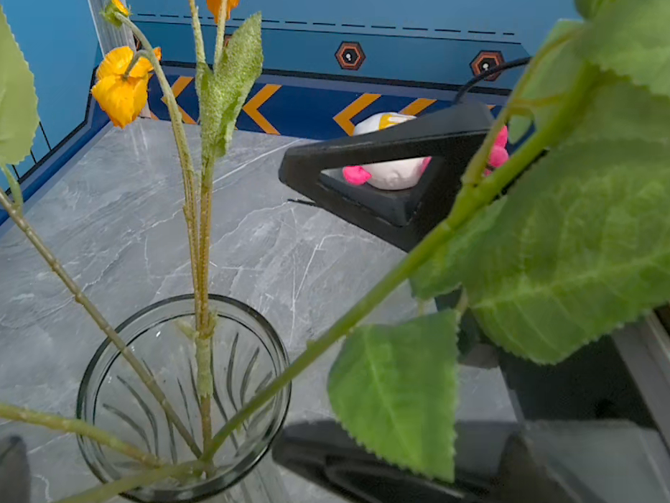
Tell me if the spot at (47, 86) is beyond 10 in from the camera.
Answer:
yes
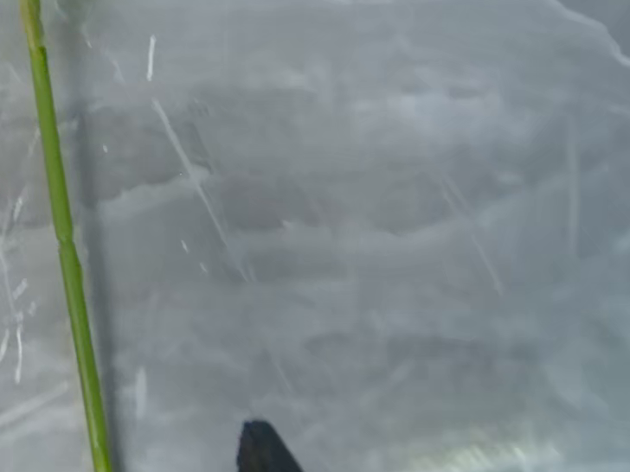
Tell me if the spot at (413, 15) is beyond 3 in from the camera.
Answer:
yes
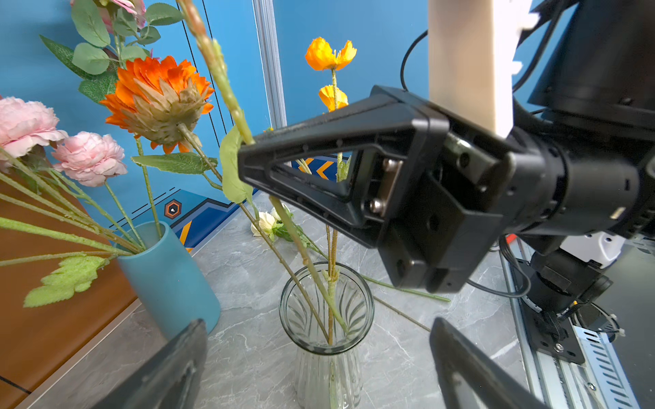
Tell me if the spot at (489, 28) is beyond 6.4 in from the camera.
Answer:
no
